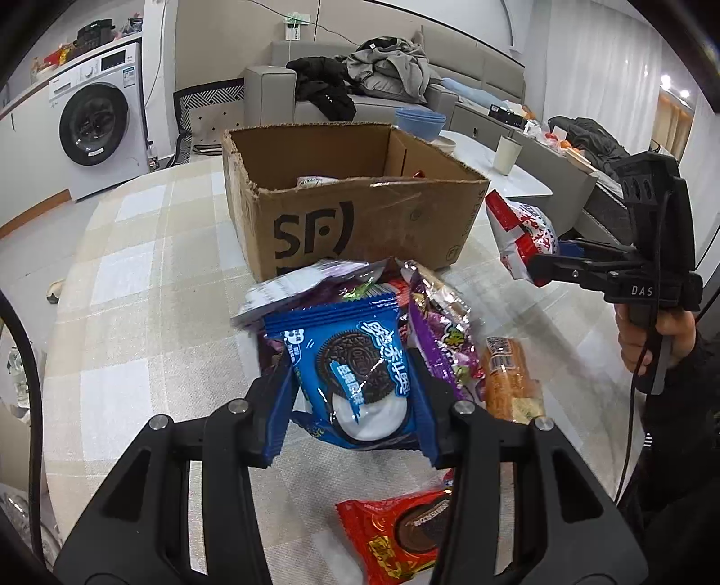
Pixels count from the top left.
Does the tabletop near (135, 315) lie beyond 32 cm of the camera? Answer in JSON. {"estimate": false}
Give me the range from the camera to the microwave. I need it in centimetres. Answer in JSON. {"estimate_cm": null}
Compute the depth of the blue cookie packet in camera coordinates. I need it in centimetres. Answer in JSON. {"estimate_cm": 10.7}
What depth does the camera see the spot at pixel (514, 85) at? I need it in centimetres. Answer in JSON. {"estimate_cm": 275.7}
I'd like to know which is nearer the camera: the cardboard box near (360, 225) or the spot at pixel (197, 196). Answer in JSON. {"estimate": "cardboard box near (360, 225)"}
